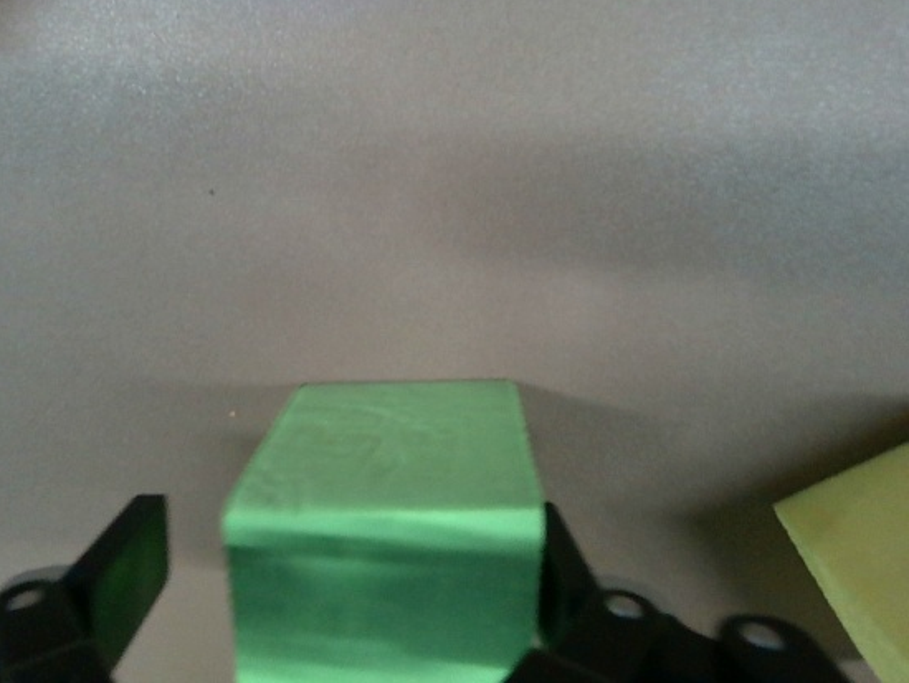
After turning the printed photo 180 degrees, which side of the yellow block located at (x=848, y=525) is the green block located at (x=385, y=533) on, right or left?
(A) right (B) left
A
In pixel coordinates, is x of the green block located at (x=385, y=533) minus x of the yellow block located at (x=848, y=525) positive or negative?
(A) negative (B) positive
A
